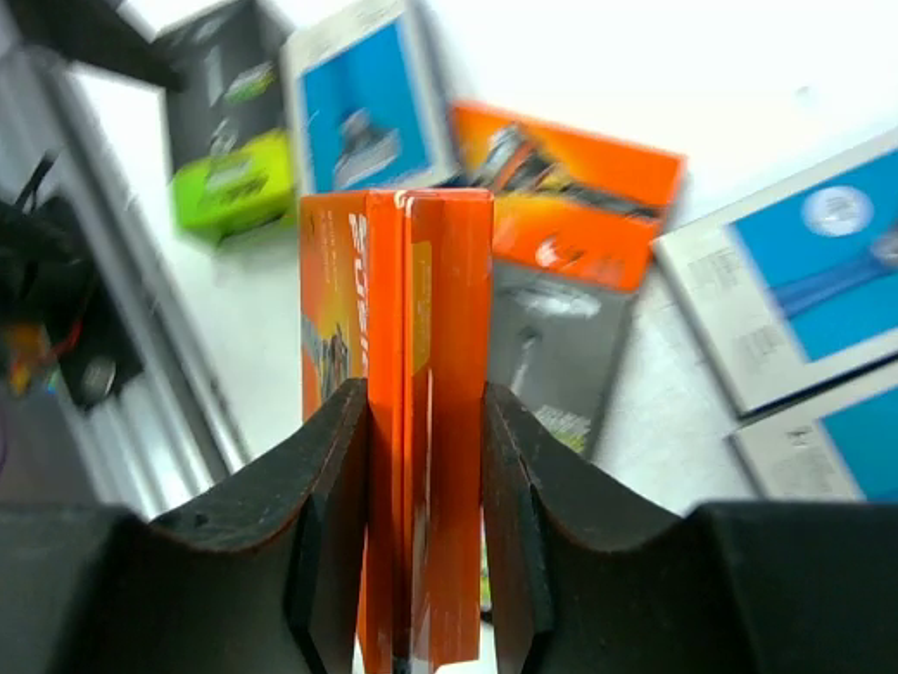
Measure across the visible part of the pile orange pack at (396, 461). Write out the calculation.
Real size ~ 8.4 cm
Edge pixels: (396, 192), (396, 655)
Size in the image = 655 - 192 = 463 px
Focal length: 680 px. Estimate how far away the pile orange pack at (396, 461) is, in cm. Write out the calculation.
Distance from the camera = focal length * real size / size in the image = 680 * 8.4 / 463 = 12.3 cm
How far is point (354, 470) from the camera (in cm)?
10.8
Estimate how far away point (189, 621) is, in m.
0.047
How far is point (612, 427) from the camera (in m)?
0.415
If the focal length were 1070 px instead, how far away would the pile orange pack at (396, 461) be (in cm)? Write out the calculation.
Distance from the camera = focal length * real size / size in the image = 1070 * 8.4 / 463 = 19.4 cm
